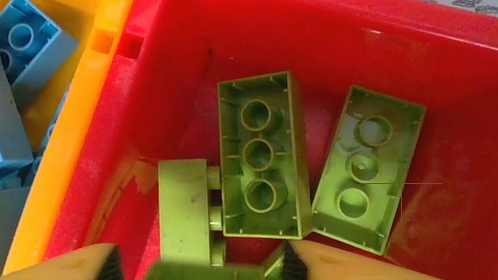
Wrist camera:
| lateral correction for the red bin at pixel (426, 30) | right |
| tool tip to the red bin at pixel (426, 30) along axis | 2.9 cm |
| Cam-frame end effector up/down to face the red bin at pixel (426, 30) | up |
